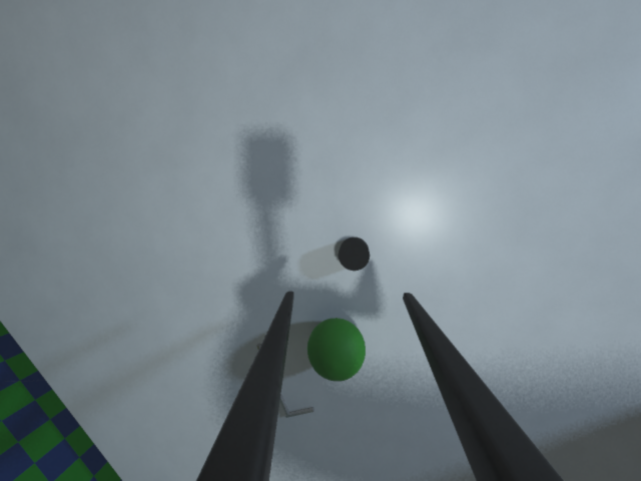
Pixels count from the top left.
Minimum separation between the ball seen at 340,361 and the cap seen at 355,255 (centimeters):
4.1
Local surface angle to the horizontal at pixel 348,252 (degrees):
0
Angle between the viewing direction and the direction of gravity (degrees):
13
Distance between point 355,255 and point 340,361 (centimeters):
7.7
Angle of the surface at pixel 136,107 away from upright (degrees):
90
